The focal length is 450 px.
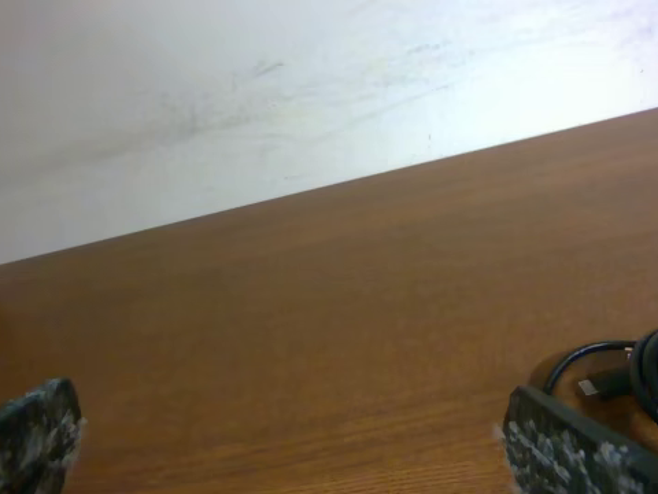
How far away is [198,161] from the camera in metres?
0.603

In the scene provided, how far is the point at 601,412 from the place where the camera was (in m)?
0.264

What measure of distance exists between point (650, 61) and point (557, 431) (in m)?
0.657

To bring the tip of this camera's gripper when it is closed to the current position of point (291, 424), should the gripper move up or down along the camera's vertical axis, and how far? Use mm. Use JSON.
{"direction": "down", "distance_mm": 87}

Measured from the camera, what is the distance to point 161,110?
567 mm

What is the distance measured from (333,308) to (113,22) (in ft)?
1.418

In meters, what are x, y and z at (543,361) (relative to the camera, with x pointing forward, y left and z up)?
(0.302, -0.141, -0.076)

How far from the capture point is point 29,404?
0.076 meters

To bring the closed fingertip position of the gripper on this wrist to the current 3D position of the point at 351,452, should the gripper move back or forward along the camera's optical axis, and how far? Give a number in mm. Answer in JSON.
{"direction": "forward", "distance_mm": 181}

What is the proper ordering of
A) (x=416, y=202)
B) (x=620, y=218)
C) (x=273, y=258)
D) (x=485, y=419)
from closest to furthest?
(x=485, y=419) < (x=620, y=218) < (x=273, y=258) < (x=416, y=202)

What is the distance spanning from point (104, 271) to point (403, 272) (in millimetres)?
390

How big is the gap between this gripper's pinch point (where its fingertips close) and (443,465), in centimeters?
19.9

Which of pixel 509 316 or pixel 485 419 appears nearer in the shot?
pixel 485 419

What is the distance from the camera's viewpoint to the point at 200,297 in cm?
46.2

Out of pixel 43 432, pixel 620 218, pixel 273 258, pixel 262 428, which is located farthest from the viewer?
pixel 273 258

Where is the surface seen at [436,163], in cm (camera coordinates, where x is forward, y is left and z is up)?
(60.5, -14.3, 11.1)

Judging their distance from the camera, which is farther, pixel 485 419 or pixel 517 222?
pixel 517 222

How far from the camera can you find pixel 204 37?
529 millimetres

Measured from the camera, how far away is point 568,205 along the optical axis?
45.4cm

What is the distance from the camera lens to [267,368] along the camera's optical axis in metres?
0.352

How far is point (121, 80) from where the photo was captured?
547 millimetres

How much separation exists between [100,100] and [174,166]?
12.3 centimetres

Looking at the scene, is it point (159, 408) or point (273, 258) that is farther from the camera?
point (273, 258)

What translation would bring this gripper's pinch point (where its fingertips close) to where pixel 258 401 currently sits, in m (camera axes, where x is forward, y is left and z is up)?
(0.230, 0.045, -0.080)

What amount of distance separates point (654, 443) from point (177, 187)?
1.873ft

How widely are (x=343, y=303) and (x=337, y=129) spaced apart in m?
0.282

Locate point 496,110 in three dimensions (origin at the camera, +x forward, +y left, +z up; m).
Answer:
(0.591, -0.217, 0.177)
